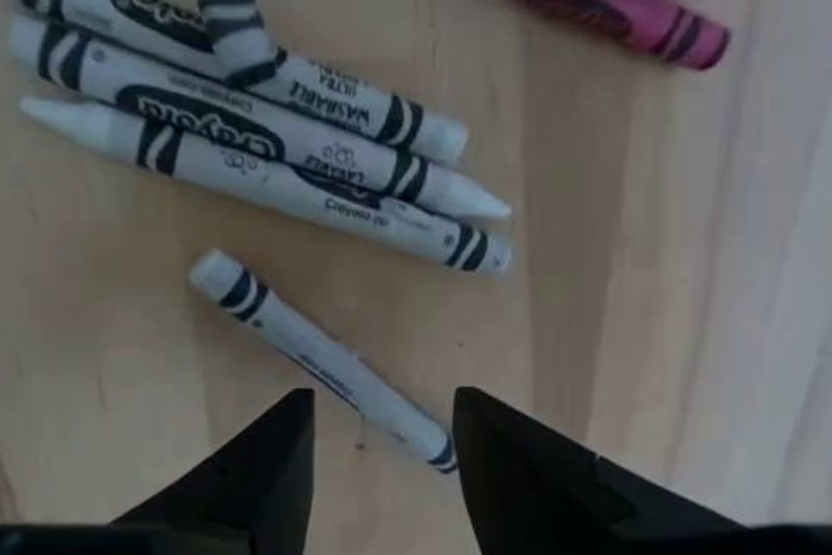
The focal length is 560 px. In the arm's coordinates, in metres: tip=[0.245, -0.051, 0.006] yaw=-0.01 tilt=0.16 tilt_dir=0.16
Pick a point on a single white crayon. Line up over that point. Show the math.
Single white crayon: pixel (317, 358)
Going straight down, the gripper lands at: (375, 378)
Error right in the image ≈ -0.012 m
Error up in the image ≈ 0.007 m
Image right, in the arm's axes = (cos(yaw), sin(yaw)) = (cos(-0.01), sin(-0.01)) = (1.000, -0.010)
Image up, in the arm's axes = (-sin(yaw), cos(yaw)) = (0.010, 1.000)
Move = error right · image right + error up · image up = -0.012 · (1.000, -0.010) + 0.007 · (0.010, 1.000) = (-0.012, 0.007) m
Target = tip + move = (0.245, -0.051) + (-0.012, 0.007) = (0.233, -0.044) m
Length of the move = √((-0.012)² + 0.007²) = 0.014 m
Lined up already (within 0.02 m)? 0.014 < 0.02, so yes
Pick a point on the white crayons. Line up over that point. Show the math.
White crayons: pixel (270, 146)
Going straight down, the gripper lands at: (375, 378)
Error right in the image ≈ -0.020 m
Error up in the image ≈ 0.049 m
Image right, in the arm's axes = (cos(yaw), sin(yaw)) = (cos(-0.01), sin(-0.01)) = (1.000, -0.010)
Image up, in the arm's axes = (-sin(yaw), cos(yaw)) = (0.010, 1.000)
Move = error right · image right + error up · image up = -0.020 · (1.000, -0.010) + 0.049 · (0.010, 1.000) = (-0.020, 0.049) m
Target = tip + move = (0.245, -0.051) + (-0.020, 0.049) = (0.225, -0.002) m
Length of the move = √((-0.020)² + 0.049²) = 0.053 m
Lined up already (within 0.02 m)? 0.053 ≥ 0.02, so no
